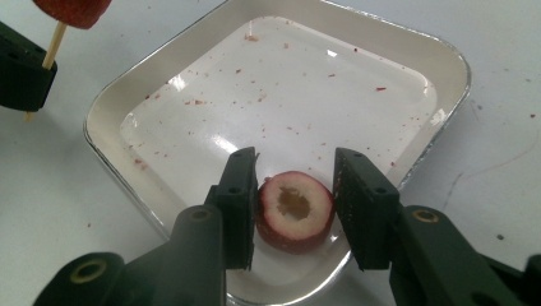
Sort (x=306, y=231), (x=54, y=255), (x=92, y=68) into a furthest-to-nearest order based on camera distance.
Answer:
(x=92, y=68), (x=54, y=255), (x=306, y=231)

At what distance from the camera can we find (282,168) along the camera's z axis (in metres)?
0.127

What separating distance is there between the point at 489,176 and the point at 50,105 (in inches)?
9.84

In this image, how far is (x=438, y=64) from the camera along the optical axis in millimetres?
136

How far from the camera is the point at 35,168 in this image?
155 millimetres

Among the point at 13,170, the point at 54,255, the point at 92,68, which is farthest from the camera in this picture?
the point at 92,68

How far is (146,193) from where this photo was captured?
13.0cm

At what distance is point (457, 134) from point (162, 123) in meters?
0.148

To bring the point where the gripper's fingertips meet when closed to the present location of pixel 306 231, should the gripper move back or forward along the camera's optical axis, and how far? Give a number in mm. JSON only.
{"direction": "back", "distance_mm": 26}

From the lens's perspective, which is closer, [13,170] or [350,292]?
[350,292]

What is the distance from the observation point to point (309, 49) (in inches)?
6.59

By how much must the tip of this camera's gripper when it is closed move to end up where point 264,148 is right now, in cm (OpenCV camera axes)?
(-1.1, -0.8, 2.2)

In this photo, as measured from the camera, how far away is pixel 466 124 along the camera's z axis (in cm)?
12.9

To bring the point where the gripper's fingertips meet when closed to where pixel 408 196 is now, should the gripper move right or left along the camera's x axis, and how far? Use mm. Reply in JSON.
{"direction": "right", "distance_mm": 49}

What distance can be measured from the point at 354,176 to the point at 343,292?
0.050m

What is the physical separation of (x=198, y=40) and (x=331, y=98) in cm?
9.4

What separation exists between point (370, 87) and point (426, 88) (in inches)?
1.07

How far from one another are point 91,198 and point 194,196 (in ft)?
0.186

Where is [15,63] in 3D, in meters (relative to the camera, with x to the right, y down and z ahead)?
(-0.093, -0.033, 0.101)

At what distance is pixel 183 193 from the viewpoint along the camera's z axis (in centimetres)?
12.9

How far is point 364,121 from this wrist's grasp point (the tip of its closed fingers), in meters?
0.048

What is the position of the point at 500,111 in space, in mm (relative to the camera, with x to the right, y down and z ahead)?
(109, -19, 130)

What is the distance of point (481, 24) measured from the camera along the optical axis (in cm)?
16.1

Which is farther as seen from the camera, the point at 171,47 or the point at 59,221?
the point at 171,47

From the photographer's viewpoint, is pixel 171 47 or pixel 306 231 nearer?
pixel 306 231

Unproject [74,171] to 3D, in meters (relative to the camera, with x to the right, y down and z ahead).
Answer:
(-0.106, 0.010, 0.149)

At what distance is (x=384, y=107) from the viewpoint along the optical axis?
0.137m
